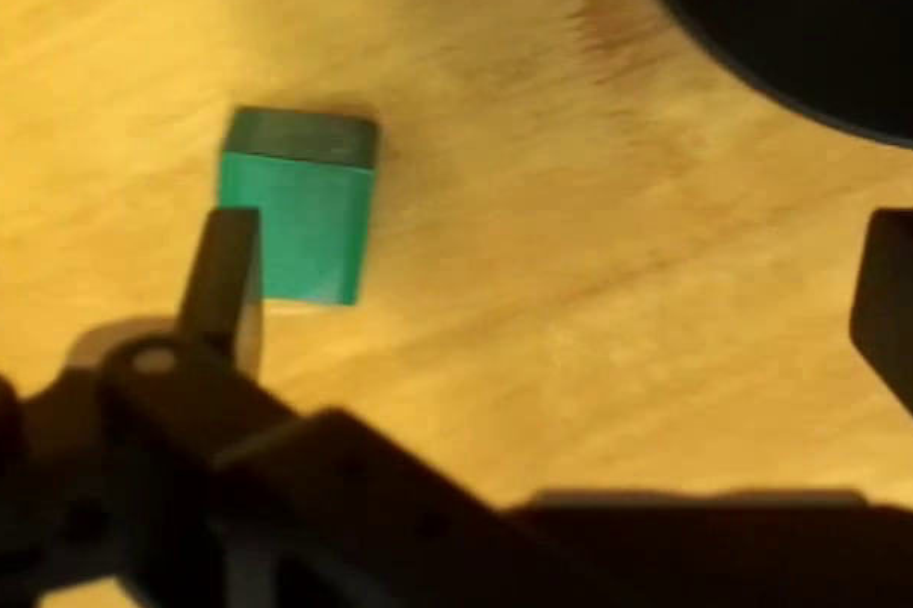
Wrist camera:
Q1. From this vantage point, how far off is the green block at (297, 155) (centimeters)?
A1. 26.2

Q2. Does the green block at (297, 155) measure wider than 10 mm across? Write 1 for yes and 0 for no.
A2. 1

